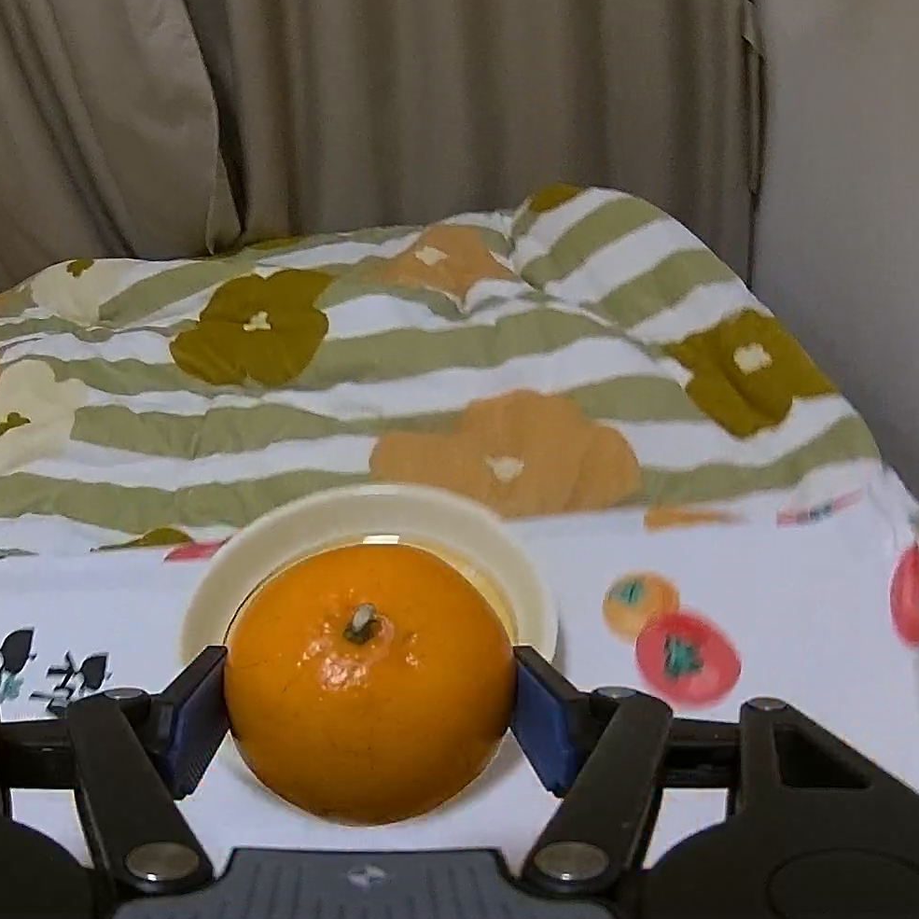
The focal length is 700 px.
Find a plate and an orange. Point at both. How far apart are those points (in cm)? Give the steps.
Plate: at (464, 533), depth ≈ 40.3 cm
Orange: at (370, 663), depth ≈ 11.1 cm
Difference in the image plane ≈ 5.8 cm
Depth difference = 40.3 - 11.1 = 29.2 cm
Distance = √(difference in the image plane² + depth difference²) = √(5.8² + 29.2²) = 29.8 cm
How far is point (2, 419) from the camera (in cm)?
96.6
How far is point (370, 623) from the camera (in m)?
0.114
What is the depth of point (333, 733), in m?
0.109
